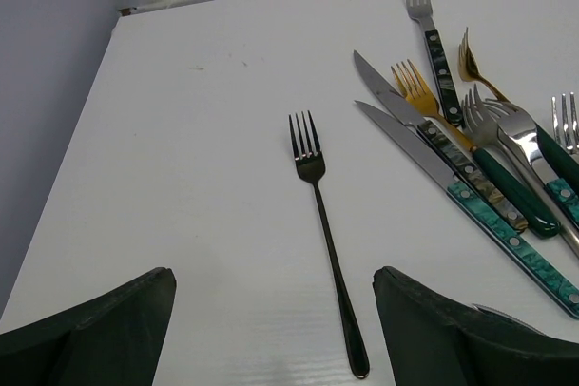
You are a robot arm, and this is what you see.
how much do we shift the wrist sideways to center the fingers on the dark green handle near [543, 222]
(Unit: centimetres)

right: 17.4 centimetres

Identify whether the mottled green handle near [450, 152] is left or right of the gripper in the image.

right

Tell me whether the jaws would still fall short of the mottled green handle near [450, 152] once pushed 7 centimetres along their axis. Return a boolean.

true

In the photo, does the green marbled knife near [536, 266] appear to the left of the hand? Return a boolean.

false

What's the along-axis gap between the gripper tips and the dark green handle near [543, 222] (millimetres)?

75 millimetres

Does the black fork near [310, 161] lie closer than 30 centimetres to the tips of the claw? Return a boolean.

true

